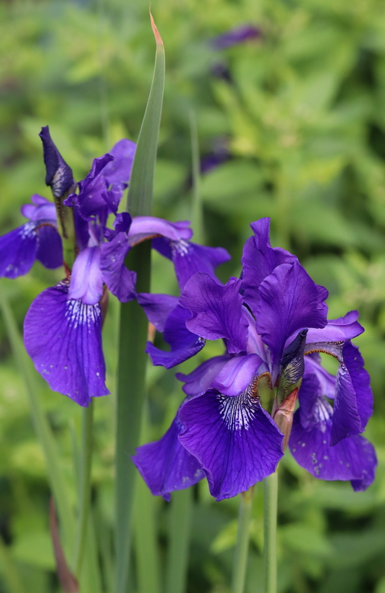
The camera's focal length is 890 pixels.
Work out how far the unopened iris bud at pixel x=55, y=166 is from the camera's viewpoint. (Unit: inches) 12.4in
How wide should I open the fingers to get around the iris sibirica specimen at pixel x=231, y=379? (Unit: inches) 3.4in
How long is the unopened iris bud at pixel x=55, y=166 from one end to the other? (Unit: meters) 0.025m
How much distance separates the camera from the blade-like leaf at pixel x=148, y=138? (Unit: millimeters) 300mm
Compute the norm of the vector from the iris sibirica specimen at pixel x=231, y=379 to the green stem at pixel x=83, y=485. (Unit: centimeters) 8.2cm
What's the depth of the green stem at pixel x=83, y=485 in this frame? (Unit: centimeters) 32.5cm
